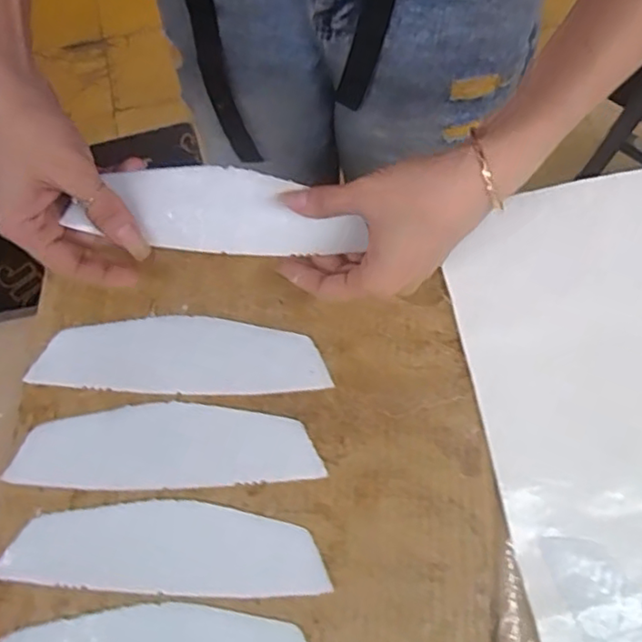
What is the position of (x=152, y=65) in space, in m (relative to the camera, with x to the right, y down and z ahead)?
(-0.362, -0.551, 1.321)

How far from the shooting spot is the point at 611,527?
36.0cm

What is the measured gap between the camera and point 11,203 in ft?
1.11

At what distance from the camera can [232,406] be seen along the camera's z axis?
1.260 feet

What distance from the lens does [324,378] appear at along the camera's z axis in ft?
1.27

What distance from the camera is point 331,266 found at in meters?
0.39

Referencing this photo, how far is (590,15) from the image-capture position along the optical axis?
30.7cm

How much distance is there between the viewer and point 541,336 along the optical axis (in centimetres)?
39.6

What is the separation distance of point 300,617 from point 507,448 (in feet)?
0.51

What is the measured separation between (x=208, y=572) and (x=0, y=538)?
12.1cm

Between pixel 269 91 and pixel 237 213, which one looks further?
pixel 269 91

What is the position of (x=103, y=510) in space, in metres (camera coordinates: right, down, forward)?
(-0.126, 0.110, 0.365)

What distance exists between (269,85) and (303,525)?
1.223ft

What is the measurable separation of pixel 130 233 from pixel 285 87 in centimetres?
25.1

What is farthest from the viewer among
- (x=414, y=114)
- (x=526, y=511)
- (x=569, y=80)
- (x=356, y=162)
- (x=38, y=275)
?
(x=38, y=275)

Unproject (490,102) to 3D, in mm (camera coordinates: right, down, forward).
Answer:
(153, -197, 540)

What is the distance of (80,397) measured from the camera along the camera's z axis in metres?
0.39

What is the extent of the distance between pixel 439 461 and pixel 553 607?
102mm

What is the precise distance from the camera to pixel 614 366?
0.39 m

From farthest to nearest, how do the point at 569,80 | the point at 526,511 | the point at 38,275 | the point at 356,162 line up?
1. the point at 38,275
2. the point at 356,162
3. the point at 526,511
4. the point at 569,80

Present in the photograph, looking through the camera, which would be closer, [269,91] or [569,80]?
[569,80]

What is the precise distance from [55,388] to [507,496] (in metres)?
0.28

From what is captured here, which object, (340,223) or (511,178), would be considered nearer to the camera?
(511,178)
